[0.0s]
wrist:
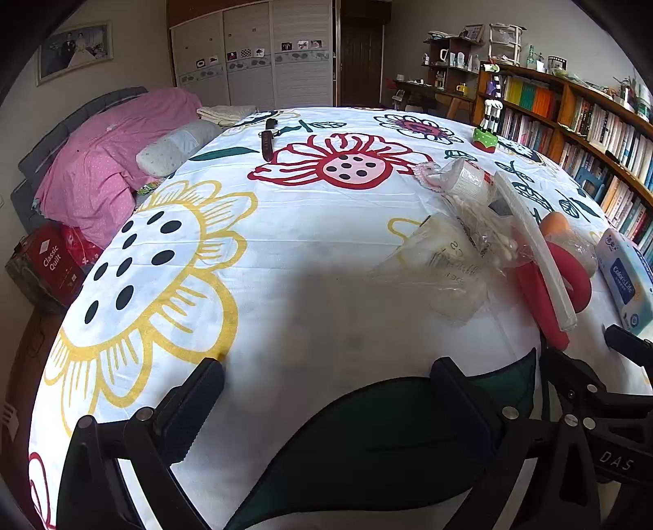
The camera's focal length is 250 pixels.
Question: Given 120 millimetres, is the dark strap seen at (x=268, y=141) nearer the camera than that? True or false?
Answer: false

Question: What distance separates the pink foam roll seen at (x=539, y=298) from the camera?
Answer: 113 millimetres

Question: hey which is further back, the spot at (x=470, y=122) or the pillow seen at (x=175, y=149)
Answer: the spot at (x=470, y=122)

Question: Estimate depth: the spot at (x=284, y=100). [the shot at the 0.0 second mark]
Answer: 2688 millimetres

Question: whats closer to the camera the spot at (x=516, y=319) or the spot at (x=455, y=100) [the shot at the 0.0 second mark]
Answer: the spot at (x=516, y=319)

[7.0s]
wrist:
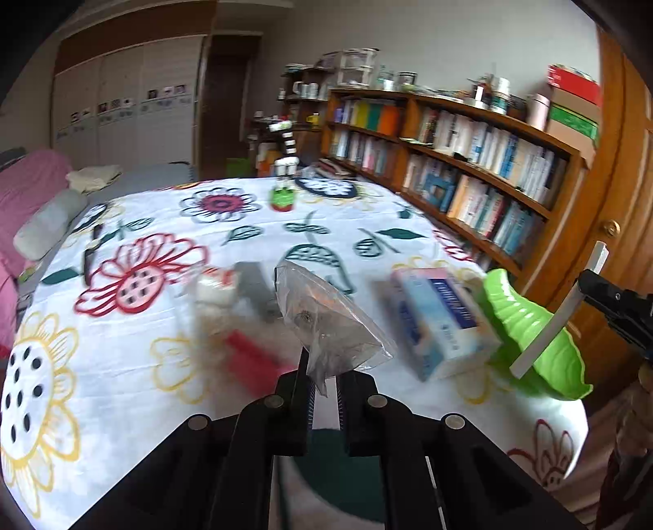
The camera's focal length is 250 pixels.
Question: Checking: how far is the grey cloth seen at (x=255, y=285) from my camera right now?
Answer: 254 millimetres

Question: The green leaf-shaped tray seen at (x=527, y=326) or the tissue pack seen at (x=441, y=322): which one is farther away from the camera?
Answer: the green leaf-shaped tray

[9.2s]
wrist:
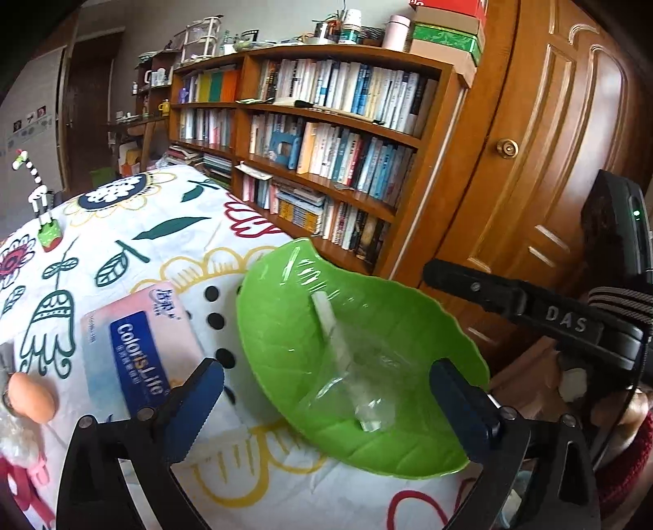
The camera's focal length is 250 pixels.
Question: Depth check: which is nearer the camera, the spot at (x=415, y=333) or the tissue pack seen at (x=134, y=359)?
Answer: the tissue pack seen at (x=134, y=359)

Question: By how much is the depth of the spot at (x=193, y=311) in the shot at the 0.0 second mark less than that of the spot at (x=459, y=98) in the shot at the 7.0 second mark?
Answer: 659 millimetres

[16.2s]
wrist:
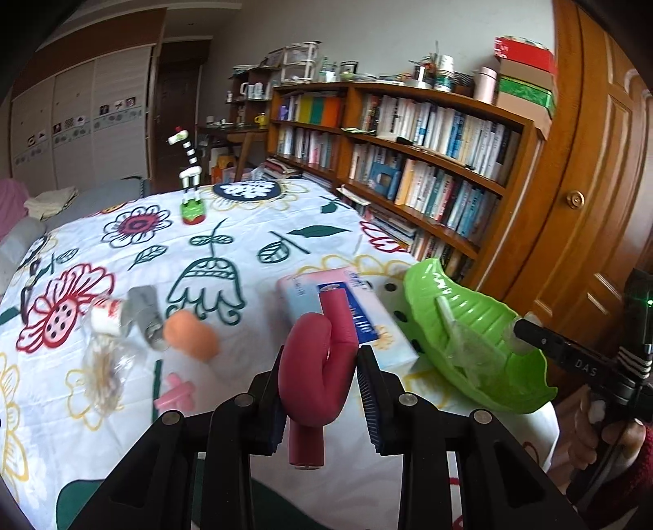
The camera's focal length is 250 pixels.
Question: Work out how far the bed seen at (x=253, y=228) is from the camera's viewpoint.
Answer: 392 millimetres

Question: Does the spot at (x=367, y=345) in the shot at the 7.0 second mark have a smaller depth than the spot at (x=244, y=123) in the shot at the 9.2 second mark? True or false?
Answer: true

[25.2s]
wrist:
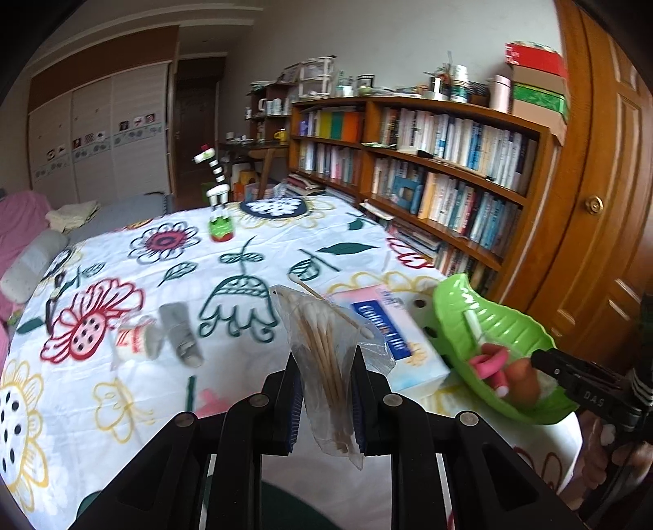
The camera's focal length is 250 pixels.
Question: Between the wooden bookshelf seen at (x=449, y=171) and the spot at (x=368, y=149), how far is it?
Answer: 439 millimetres

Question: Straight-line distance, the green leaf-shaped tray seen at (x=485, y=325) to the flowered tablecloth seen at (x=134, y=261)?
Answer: 561 millimetres

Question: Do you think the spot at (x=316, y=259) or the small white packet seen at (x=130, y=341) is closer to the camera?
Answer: the small white packet seen at (x=130, y=341)

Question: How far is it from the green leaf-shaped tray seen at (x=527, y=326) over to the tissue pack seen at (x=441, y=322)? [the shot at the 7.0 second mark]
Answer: 232 millimetres

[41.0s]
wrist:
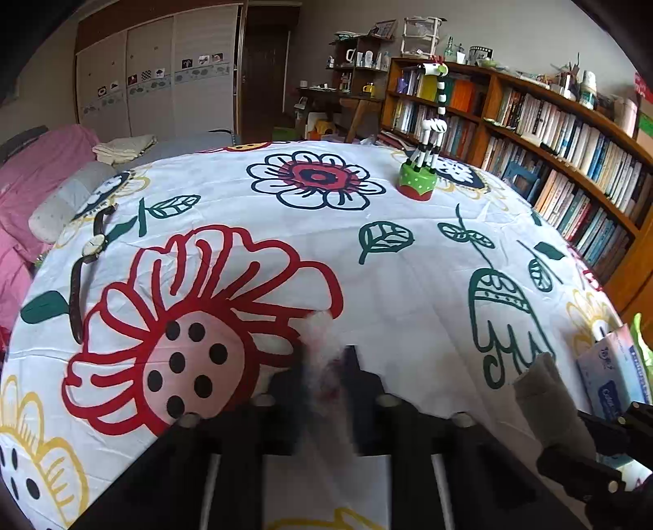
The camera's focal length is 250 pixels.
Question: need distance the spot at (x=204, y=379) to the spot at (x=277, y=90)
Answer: 5192 millimetres

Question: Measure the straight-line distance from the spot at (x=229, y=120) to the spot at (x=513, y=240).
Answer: 3446 millimetres

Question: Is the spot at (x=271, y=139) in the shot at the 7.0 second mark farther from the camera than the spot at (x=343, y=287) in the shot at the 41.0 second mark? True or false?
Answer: true

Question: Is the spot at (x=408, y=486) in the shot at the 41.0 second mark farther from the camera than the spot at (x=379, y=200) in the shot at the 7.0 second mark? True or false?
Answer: false

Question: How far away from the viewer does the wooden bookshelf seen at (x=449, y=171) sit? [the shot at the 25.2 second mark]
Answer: 786 millimetres

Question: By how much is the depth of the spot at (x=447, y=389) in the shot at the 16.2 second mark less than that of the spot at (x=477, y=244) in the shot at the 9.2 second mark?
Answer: 592 millimetres

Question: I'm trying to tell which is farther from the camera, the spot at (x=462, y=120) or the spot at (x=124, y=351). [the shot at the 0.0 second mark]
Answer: the spot at (x=462, y=120)

